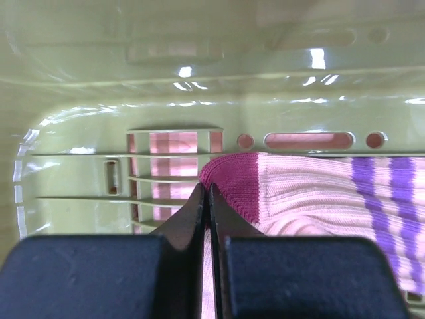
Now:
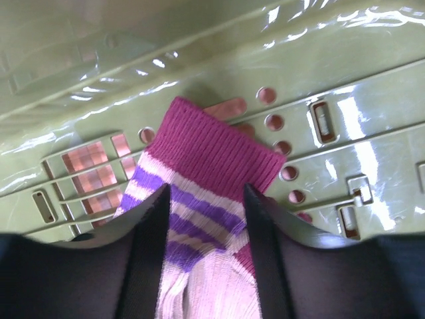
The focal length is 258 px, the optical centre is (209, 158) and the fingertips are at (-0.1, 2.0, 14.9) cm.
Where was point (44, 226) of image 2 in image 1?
[104, 196]
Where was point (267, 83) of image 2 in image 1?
[379, 129]
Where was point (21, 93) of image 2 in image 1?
[134, 64]
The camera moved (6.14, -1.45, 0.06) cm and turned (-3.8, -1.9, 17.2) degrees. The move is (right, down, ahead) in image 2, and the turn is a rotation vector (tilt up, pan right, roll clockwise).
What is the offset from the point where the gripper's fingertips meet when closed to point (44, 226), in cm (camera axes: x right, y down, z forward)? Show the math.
In image 1: (104, 196)
Lens distortion: small
Without the rotation = (104, 196) rotated by (3.8, 1.9, -17.2) degrees = (128, 206)
Parallax in x = 128 - 44 = 84 px
Pixels from centre = 128 - 209 = -81 px
Depth = (focal length * move right - pixels from centre * move ahead) / parallax = (258 * 6.14 - (-81) * 0.06) / 84 = (1584.12 - (-4.86)) / 84 = 1588.98 / 84 = 18.9 cm
Right of the camera: about -12.3 cm
Down from the camera: about 5.0 cm
Offset = (right, down, depth) - fingertips = (-12.3, 5.0, 18.9) - (-0.1, 2.0, 14.9) = (-12.2, 3.0, 4.0) cm
Between the fingers? no
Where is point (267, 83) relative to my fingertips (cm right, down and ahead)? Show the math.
In image 1: (379, 129)
Lens distortion: small
Without the rotation = (379, 129) rotated by (3.8, 1.9, -17.2) degrees = (375, 58)
Parallax in x = 375 - 267 = 108 px
Pixels from centre = 375 - 209 = 166 px
Depth = (focal length * move right - pixels from centre * move ahead) / parallax = (258 * 6.14 - 166 * 0.06) / 108 = (1584.12 - 9.96) / 108 = 1574.16 / 108 = 14.6 cm
Right of the camera = (x - centre x) * depth / focal length = (267 - 209) * 14.6 / 258 = 3.3 cm
Down from the camera = (y - centre y) * depth / focal length = (83 - 158) * 14.6 / 258 = -4.2 cm
Offset = (right, down, depth) - fingertips = (3.3, -4.2, 14.6) - (-0.1, 2.0, 14.9) = (3.4, -6.2, -0.3) cm
Between the fingers? no
